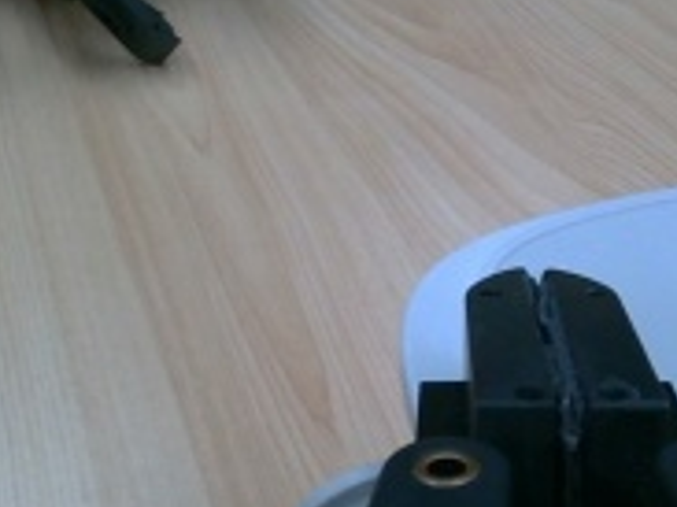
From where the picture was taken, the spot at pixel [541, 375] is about 0.083m away.
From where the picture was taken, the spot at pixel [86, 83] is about 0.380m away.
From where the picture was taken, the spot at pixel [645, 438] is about 0.074m away.
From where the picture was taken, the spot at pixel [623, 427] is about 0.074m away.
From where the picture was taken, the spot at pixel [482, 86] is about 0.368m away.
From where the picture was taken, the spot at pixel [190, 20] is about 0.414m away.
